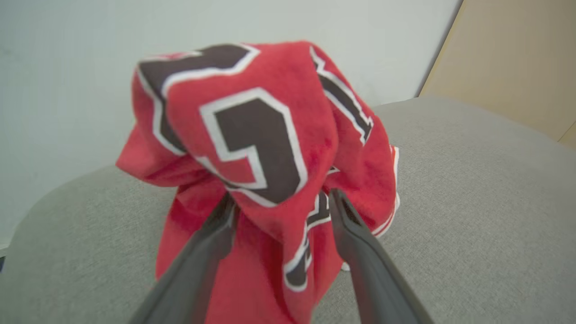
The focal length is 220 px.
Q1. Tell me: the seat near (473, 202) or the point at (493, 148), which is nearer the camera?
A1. The seat near (473, 202)

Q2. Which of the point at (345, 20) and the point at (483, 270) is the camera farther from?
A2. The point at (345, 20)

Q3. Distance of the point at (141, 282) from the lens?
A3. 0.152 metres

